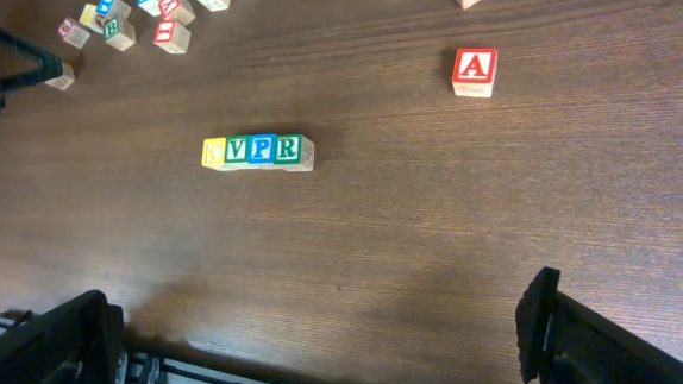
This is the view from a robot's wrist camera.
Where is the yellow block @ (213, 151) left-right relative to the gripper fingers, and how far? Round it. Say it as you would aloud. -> Left by ten centimetres
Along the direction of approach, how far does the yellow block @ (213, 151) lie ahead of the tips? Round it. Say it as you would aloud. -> Thirty-two centimetres
